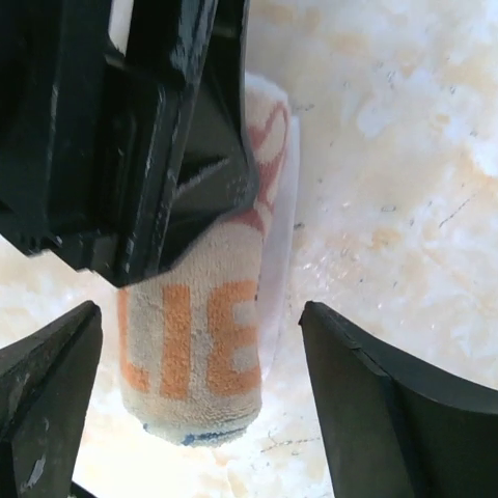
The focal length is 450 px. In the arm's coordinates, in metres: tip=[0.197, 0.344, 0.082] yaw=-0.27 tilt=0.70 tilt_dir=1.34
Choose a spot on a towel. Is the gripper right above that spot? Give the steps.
Towel: pixel (189, 319)
Going straight down, the gripper lands at: (207, 305)
Error right in the image ~ -0.006 m
Error up in the image ~ -0.005 m
Image right, in the arm's axes = (cos(yaw), sin(yaw)) = (cos(-0.27), sin(-0.27)) = (0.964, -0.267)
Image up, in the arm's axes = (-sin(yaw), cos(yaw)) = (0.267, 0.964)
Move = error right * image right + error up * image up = -0.006 * (0.964, -0.267) + (-0.005) * (0.267, 0.964) = (-0.007, -0.003) m
Goal = tip + move = (0.197, 0.344) + (-0.007, -0.003) = (0.190, 0.341) m
Length of the move = sqrt((-0.007)**2 + (-0.003)**2) = 0.008 m
Lined up (within 0.02 m)? 0.008 < 0.02, so yes
